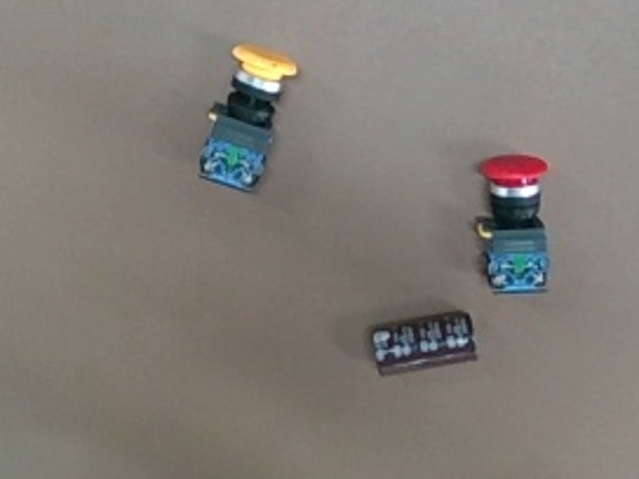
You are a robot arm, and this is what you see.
The point at column 398, row 414: less than 800 mm from camera? True or false?
Answer: True
How far from the camera would you say the point at column 229, row 339 is, in millimetres? No need to be exact.
Answer: 583 mm
Guess how far the point at column 130, row 386 is from the lens. Measure in millimetres. No need to be exact.
Answer: 594 mm
Distance of the point at column 59, row 297 from camera < 800 mm? True or false?
Answer: True
What's the z-distance of the point at column 388, row 336 from the camera, in millimetres? No need to be exact.
Answer: 558 mm
